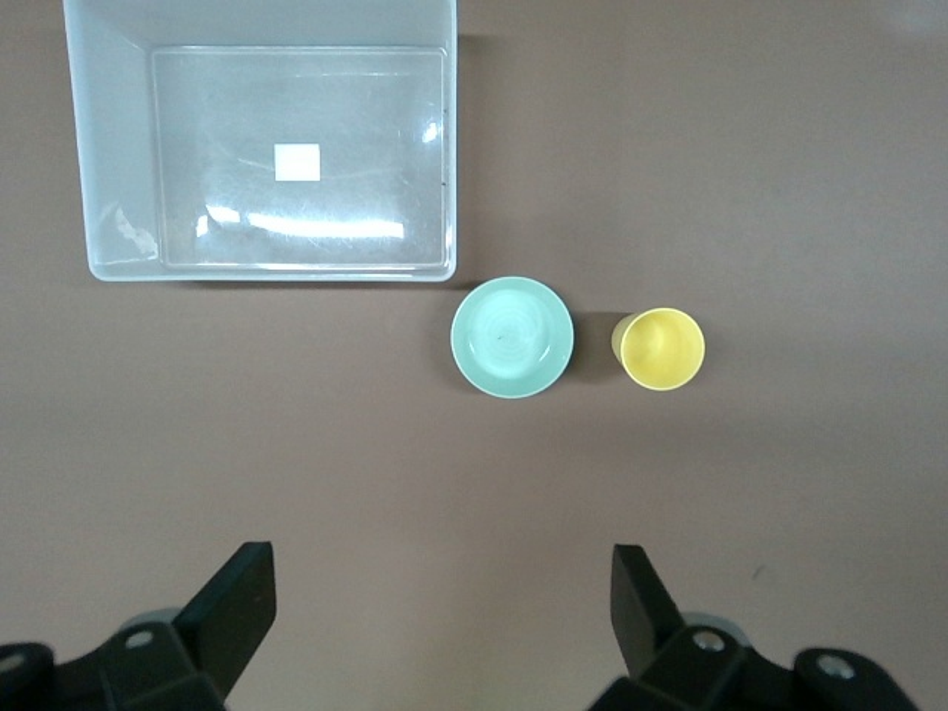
Measured left/right from the fingertips, the bowl at (x=510, y=336) sits 4.3 centimeters to the right.
Only counting the approach direction, the bowl at (x=510, y=336) is forward of the fingertip plane by 44.4 centimeters.
